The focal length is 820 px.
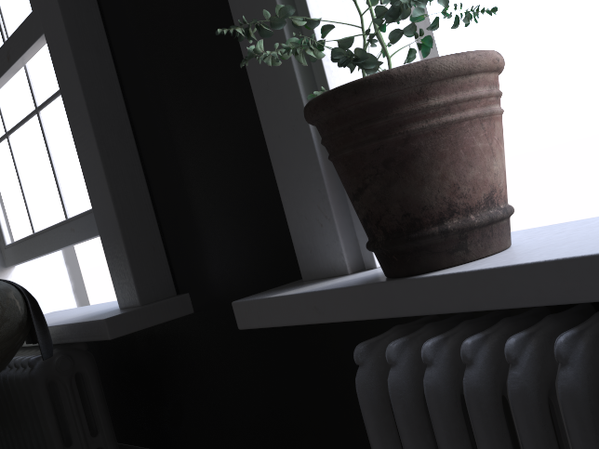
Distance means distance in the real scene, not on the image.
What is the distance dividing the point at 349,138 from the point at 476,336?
40 centimetres

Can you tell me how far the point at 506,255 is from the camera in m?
1.35

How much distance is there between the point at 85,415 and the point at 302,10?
2.06 metres

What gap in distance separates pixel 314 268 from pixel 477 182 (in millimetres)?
597

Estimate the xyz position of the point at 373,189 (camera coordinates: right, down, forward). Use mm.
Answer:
(127, -60, 1404)

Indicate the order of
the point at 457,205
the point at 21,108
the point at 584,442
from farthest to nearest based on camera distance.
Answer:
the point at 21,108
the point at 457,205
the point at 584,442

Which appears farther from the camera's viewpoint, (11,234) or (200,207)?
(11,234)

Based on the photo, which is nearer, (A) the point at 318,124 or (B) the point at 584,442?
(B) the point at 584,442

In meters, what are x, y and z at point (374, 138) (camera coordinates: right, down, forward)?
(0.12, -0.14, 1.36)

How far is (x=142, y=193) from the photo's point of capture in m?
2.76

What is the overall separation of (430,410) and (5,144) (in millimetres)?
2958

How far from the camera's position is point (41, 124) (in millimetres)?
3319

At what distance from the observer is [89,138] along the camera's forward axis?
2.72 m

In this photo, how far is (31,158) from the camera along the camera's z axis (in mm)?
3521

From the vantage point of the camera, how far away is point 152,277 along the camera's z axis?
2.73m

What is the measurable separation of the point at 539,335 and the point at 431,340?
0.19m

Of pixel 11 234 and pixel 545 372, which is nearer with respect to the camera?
pixel 545 372

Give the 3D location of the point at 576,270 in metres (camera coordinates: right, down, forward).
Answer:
(0.38, 0.06, 1.12)

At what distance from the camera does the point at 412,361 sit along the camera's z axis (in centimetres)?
137

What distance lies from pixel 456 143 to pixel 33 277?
10.9 ft

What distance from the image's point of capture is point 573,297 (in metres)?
1.13

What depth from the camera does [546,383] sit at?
1153 millimetres

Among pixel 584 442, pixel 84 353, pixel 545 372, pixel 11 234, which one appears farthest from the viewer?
pixel 11 234
